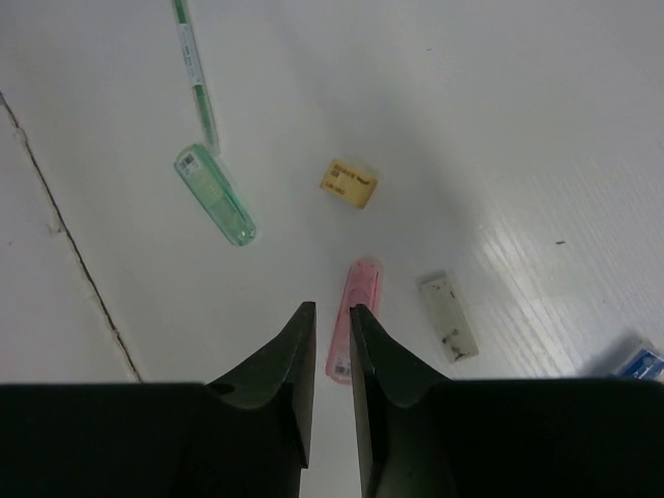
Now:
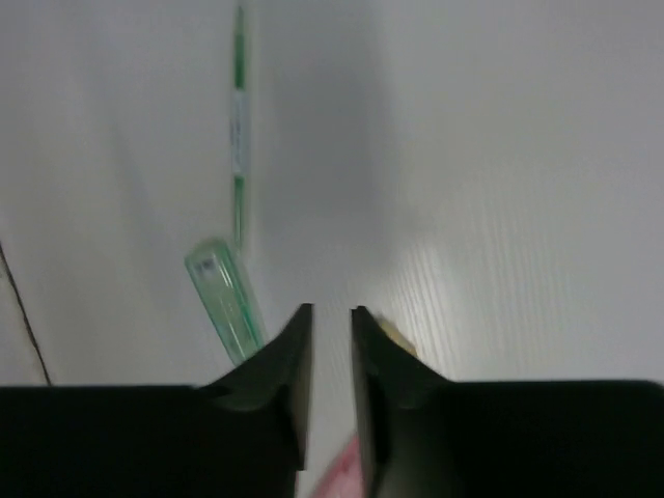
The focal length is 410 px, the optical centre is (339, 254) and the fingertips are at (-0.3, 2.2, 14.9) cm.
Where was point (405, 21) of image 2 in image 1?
out of view
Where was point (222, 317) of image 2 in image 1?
[209, 200]
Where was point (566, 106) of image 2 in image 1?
out of view
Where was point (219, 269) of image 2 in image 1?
[199, 162]
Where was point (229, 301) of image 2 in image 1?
[212, 186]
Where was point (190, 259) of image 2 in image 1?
[176, 162]
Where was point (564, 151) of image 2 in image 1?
out of view
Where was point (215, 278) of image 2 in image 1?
[197, 170]
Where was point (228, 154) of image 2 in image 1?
[185, 70]
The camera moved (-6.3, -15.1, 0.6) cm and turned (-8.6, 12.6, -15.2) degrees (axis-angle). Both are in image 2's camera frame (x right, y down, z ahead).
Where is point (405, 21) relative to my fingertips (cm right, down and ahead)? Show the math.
Same point in image 1: out of view, so can't triangulate
Estimated depth ≈ 22.6 cm
Right of the camera ≈ 3.7 cm
Down from the camera ≈ -13.0 cm
From the fingertips = (right, down, depth) - fingertips = (3.7, -13.0, 22.6) - (-0.3, 2.2, 14.9) = (4.0, -15.2, 7.7) cm
Between the fingers? no
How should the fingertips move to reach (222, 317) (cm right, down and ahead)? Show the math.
Same point in image 1: (209, 200)
Lens distortion: small
Without the rotation = (209, 200) rotated by (8.6, -12.6, 15.2) degrees = (125, 77)
Parallax in y = 77 - 317 = -240 px
Pixels from centre = 77 - 254 = -177 px
Depth = (focal length · move down - pixels from centre · move ahead) / parallax = (410 · (-15.1) - (-177) · 0.6) / (-240) = (-6191 - (-106.2)) / (-240) = -6084.8 / (-240) = 25.4 cm
Right of the camera = (x - centre x) · depth / focal length = (222 - 339) · 25.4 / 410 = -7.2 cm
Down from the camera = (y - centre y) · depth / focal length = (317 - 254) · 25.4 / 410 = 3.9 cm
From the fingertips = (right, down, depth) - fingertips = (-7.2, 3.9, 25.4) - (-0.3, 2.2, 14.9) = (-6.9, 1.7, 10.5) cm
Between the fingers? no
